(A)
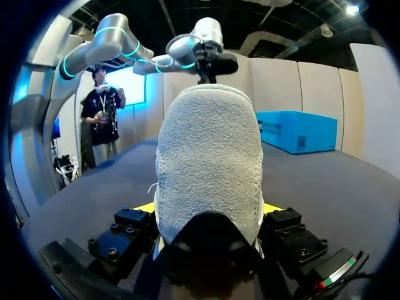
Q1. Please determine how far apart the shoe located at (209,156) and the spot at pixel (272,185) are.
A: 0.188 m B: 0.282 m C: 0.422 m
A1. A

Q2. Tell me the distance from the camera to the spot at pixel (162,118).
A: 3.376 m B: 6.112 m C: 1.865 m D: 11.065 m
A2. C

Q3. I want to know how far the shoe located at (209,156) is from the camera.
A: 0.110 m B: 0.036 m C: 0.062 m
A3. C

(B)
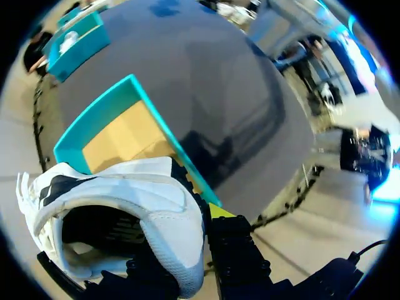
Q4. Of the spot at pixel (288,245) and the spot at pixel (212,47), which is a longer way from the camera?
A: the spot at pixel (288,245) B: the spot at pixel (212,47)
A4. A

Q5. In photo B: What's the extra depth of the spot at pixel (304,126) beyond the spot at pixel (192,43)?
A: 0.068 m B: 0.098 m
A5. B

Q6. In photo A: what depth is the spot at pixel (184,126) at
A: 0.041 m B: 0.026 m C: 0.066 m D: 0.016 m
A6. C

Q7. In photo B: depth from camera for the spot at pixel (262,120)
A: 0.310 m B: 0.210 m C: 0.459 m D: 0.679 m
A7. C

